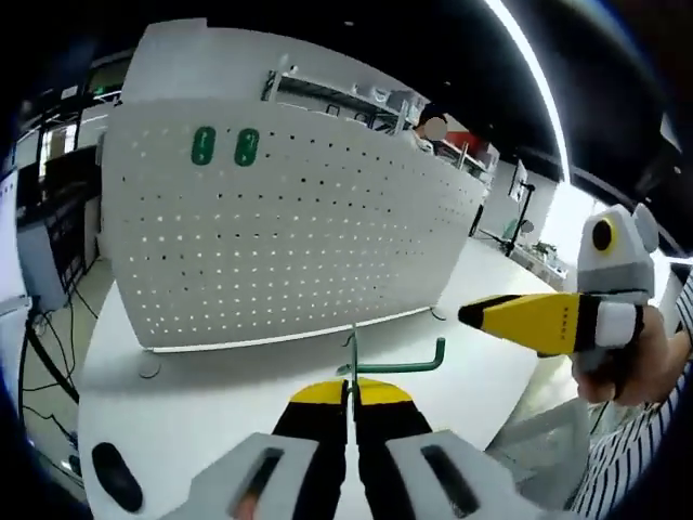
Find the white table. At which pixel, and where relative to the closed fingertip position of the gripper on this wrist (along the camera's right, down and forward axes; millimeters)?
(195,401), offset (-219, 140, 113)

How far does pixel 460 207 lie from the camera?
459mm

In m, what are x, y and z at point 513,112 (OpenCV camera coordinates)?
(2.659, -2.524, 2.234)

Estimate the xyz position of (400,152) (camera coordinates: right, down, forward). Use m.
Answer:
(0.082, -0.183, 0.315)

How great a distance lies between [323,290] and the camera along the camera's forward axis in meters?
0.39

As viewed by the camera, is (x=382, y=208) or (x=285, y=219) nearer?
(x=285, y=219)

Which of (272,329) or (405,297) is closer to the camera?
(272,329)

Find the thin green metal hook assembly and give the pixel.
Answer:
(393, 368)

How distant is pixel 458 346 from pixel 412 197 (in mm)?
377

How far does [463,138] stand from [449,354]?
4.68 meters

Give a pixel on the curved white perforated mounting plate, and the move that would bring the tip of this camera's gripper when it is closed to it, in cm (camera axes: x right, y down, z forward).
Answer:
(293, 238), offset (-7.2, -9.4, 18.6)

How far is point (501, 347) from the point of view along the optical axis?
1.716 ft

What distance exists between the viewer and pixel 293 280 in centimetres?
34.7

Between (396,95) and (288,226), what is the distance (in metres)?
2.99

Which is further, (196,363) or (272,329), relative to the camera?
(272,329)

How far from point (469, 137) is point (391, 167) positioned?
4.79 meters

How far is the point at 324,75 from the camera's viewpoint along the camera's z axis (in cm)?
205.9

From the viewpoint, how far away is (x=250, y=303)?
1.080ft

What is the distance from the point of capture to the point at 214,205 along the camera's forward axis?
0.23 metres

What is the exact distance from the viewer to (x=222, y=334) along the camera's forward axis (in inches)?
12.96
